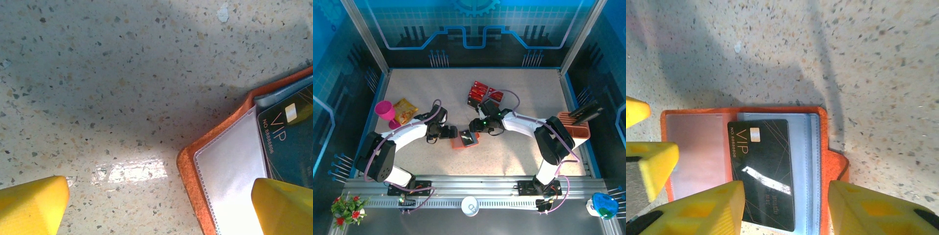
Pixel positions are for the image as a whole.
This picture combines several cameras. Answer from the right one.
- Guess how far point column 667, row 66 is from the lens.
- Approximately 21.6 cm.
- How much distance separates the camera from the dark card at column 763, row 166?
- Approximately 14.9 cm.
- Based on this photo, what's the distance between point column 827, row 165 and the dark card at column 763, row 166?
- Approximately 4.9 cm.
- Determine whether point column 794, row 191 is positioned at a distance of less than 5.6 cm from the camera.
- No.
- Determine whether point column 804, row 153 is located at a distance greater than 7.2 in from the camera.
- No.
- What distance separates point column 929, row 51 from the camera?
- Approximately 10.0 cm.
